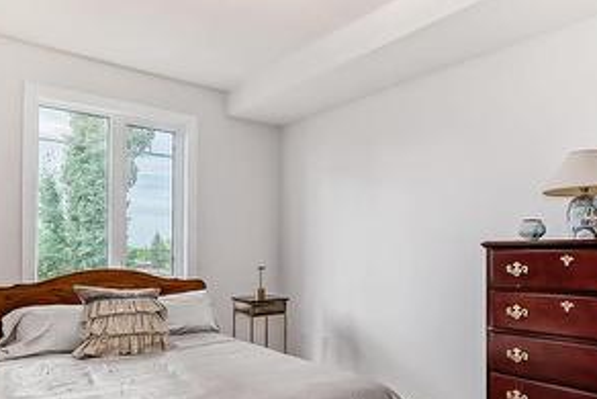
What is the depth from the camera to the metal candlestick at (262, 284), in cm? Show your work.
Edges: (261, 264), (261, 300)
Physical size parallel to the image plane: about 34.6 cm
Apparent size = 300 - 264 = 36 px
Focal length: about 500 px
Distance from the camera = focal length * physical size / apparent size = 500 * 34.6 / 36 = 480.6 cm
